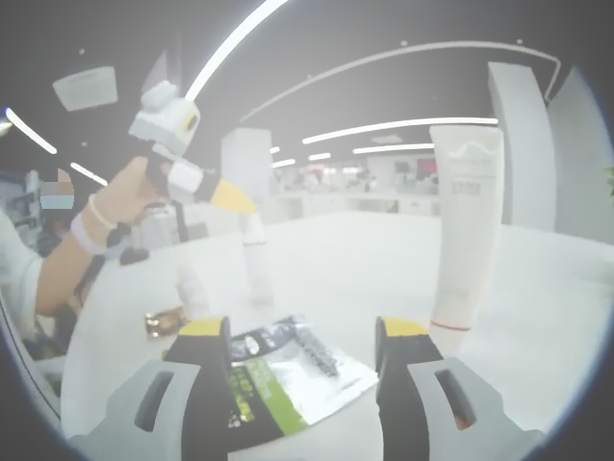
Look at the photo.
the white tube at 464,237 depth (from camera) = 11 cm
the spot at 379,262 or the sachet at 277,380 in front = The sachet at 277,380
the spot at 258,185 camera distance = 445 cm
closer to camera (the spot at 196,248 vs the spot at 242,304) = The spot at 242,304
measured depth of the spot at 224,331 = 9 cm
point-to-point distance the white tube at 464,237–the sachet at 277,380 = 17 cm
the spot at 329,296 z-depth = 26 cm
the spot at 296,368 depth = 14 cm
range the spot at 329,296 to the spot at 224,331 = 19 cm
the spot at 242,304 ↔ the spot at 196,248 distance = 37 cm
